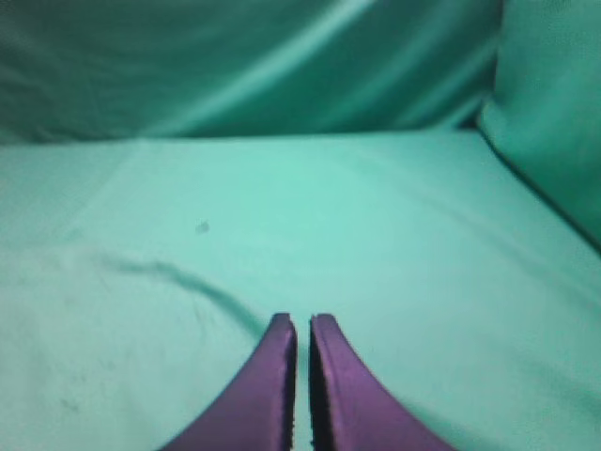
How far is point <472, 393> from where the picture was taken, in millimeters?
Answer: I'd estimate 310 millimeters.
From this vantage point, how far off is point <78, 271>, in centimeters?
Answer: 46.3 centimeters, roughly.
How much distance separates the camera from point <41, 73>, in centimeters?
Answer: Estimated at 75.2 centimeters.
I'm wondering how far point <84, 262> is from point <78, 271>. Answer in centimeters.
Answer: It comes to 1.4 centimeters.
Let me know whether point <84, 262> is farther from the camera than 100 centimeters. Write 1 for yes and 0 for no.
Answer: 0
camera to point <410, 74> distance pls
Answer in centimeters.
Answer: Maybe 72.4 centimeters.
